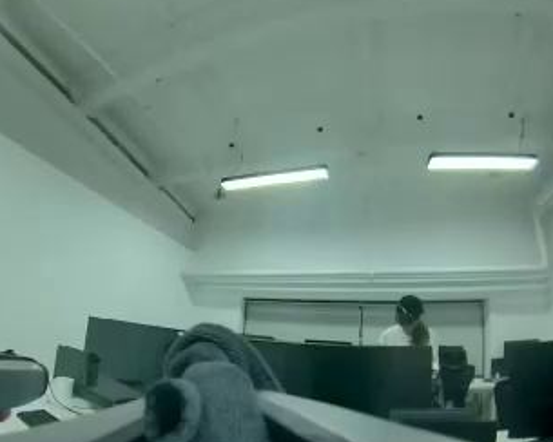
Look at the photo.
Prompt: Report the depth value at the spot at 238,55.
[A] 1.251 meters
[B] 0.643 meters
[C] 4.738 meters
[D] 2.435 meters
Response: D

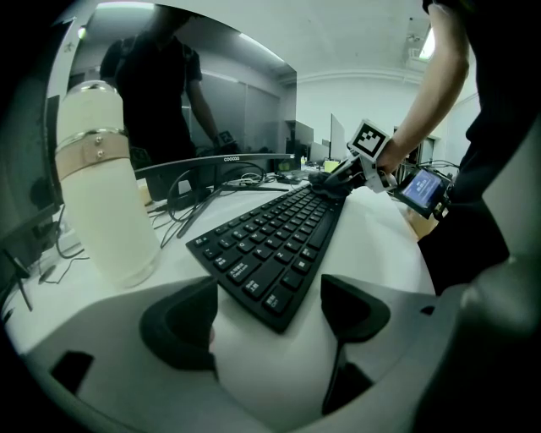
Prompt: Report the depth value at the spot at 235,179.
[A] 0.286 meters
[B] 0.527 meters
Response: B

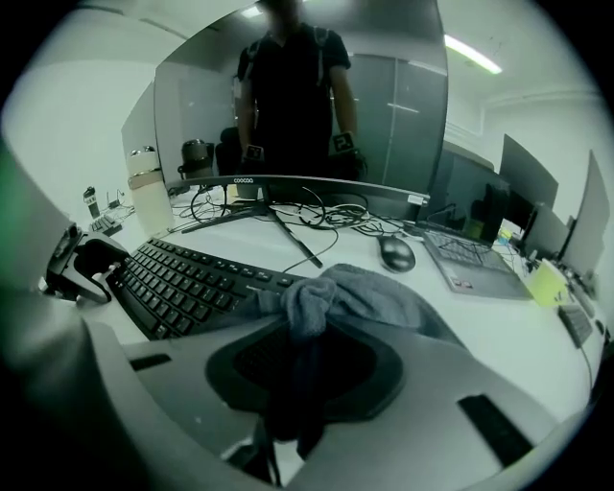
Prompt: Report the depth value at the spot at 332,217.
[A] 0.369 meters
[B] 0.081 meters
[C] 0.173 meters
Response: A

